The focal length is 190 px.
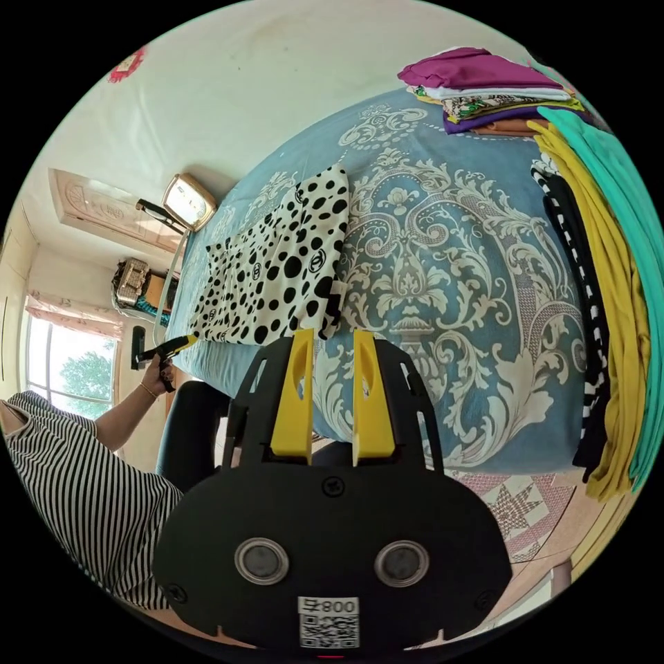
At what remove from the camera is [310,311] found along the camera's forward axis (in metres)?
0.308

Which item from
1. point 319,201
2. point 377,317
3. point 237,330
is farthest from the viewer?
point 237,330

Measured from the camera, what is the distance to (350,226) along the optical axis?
0.349 metres

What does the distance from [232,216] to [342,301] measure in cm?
98.9

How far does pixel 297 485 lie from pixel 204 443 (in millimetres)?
780

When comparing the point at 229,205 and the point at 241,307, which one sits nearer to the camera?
the point at 241,307

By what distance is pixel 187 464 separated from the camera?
46.1 cm

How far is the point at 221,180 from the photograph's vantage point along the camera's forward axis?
97.3 cm

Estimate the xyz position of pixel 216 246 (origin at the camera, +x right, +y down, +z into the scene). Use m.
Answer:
(-0.499, -0.386, 0.684)

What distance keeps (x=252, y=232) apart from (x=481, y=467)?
32.52 inches

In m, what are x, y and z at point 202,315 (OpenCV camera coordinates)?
(-0.514, -0.087, 0.652)

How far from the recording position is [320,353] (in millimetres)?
314

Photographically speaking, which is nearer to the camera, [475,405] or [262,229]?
[475,405]

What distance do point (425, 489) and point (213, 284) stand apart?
84.0 cm

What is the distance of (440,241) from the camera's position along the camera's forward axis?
0.794ft

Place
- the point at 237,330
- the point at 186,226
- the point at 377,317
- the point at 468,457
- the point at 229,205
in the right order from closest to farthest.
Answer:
the point at 468,457 → the point at 377,317 → the point at 237,330 → the point at 229,205 → the point at 186,226

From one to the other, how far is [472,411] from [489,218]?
0.895 feet

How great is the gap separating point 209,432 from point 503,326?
0.888m

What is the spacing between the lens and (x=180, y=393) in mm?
612

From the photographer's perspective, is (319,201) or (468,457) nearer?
(468,457)

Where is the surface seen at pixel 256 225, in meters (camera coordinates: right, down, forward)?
(-0.268, -0.389, 0.577)

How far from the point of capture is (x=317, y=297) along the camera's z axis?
0.312 metres

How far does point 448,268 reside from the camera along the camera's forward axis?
0.227 metres
